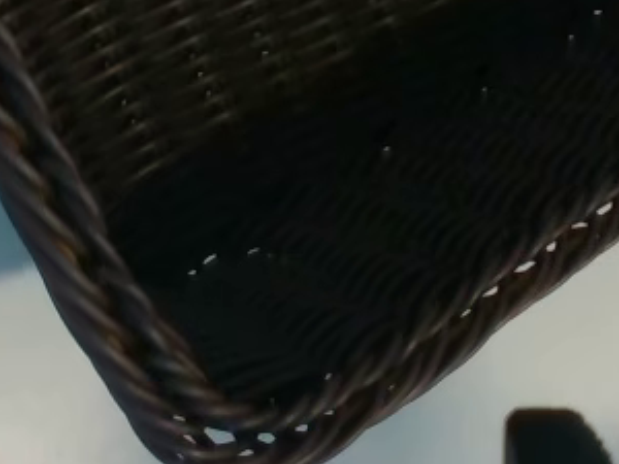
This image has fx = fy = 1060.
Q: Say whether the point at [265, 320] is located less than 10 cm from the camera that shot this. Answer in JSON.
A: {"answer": false}
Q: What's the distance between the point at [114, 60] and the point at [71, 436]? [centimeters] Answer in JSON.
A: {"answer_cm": 9.2}
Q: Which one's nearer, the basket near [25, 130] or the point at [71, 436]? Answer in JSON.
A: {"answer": "basket near [25, 130]"}
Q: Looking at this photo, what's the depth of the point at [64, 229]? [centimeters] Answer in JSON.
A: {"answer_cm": 19.0}
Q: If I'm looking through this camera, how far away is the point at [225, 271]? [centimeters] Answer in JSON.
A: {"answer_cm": 26.1}
